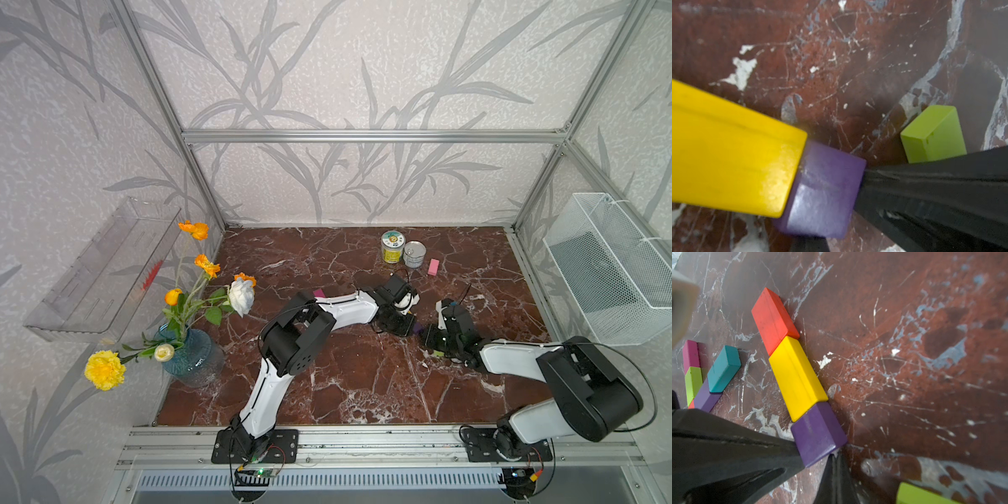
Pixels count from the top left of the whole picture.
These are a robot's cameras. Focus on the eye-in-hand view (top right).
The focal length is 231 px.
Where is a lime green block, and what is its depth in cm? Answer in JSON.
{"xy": [934, 136], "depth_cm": 11.4}
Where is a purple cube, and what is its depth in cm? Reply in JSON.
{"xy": [821, 193], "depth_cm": 8.3}
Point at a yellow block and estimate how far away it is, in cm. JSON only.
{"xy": [676, 139], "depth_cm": 6.1}
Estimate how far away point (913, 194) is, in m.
0.085
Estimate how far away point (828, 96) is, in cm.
10.0
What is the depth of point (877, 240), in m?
0.122
